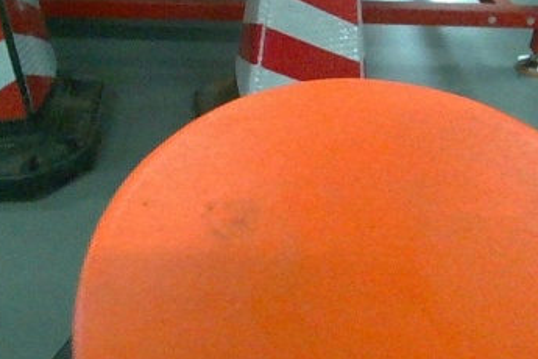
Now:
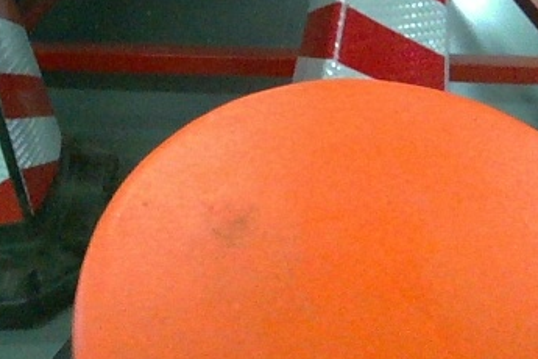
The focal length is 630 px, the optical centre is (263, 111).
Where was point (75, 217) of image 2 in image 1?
[68, 121]
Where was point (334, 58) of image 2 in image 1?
out of view
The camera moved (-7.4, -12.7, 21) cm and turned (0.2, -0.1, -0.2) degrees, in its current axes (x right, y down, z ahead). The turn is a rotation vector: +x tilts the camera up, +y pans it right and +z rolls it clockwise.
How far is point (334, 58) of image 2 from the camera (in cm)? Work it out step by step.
In image 1: out of view, so can't triangulate
Depth by eye ≈ 73.8 cm
